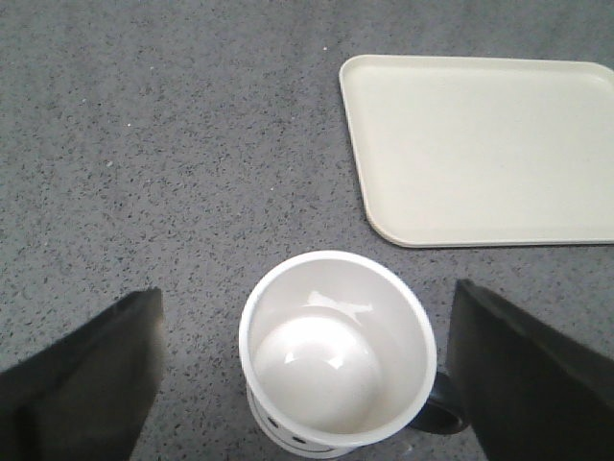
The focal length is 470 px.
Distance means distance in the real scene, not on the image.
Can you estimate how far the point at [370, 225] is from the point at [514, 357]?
0.285 meters

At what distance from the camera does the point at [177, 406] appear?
0.280 meters

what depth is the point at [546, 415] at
0.076 meters

